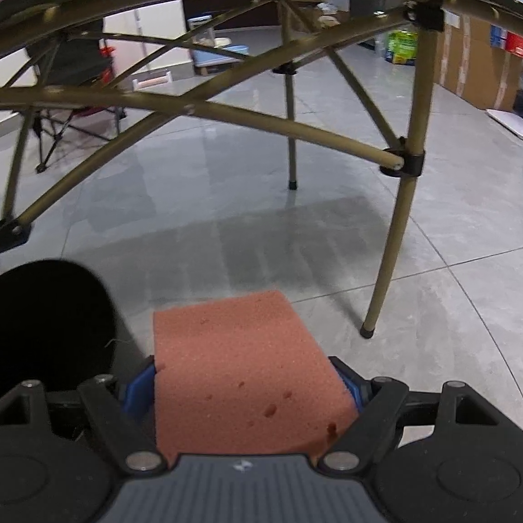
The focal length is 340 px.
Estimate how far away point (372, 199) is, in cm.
75.0
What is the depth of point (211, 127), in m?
1.077
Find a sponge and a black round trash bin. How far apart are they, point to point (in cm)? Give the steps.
Sponge: at (244, 382), depth ≈ 11.3 cm
Black round trash bin: at (45, 320), depth ≈ 33.3 cm
Gap in the image plane ≈ 22.7 cm
Depth gap = 33.3 - 11.3 = 22.0 cm
Straight-line distance = √(gap in the image plane² + depth gap²) = √(22.7² + 22.0²) = 31.6 cm
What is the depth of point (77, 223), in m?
0.782
